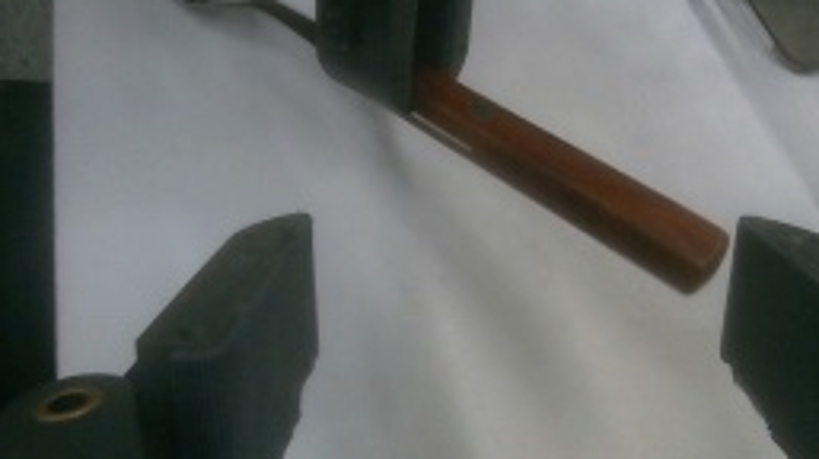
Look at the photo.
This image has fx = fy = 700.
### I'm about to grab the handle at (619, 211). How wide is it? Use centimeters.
1.4 cm wide.

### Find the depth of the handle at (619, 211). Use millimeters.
I'd say 144 mm.

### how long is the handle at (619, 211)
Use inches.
Around 3.0 in, longest side.

